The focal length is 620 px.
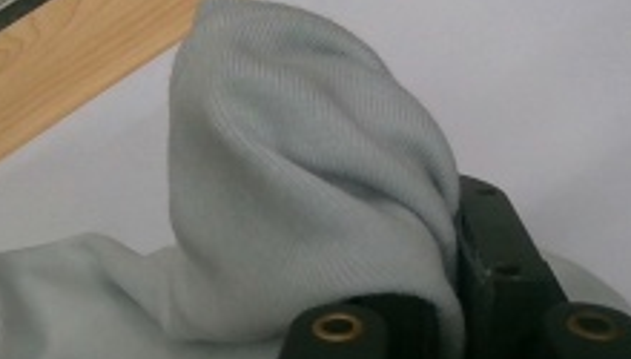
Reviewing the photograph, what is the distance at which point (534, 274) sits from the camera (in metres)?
0.079

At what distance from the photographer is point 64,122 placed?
0.398 metres

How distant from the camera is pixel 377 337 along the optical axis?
71 millimetres

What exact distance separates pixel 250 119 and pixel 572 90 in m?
0.321

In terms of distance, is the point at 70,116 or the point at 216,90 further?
the point at 70,116

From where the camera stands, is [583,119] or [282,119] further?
[583,119]

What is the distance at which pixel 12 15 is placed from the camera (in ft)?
3.871

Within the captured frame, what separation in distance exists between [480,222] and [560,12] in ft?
1.089

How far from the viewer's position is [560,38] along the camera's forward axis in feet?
1.228

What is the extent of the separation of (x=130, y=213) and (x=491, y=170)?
0.213 m

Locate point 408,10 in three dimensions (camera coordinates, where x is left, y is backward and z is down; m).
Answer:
(-0.060, -0.392, -0.107)

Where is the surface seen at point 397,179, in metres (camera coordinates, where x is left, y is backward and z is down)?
(-0.012, -0.091, 0.000)

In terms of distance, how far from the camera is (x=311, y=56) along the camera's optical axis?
9.6 cm

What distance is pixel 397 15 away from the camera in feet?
1.287

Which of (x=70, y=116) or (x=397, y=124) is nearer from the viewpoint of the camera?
(x=397, y=124)

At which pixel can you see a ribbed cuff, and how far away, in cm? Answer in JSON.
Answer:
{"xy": [308, 162], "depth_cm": 9.1}

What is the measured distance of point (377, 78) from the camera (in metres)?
0.096

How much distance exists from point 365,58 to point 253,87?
0.018 meters
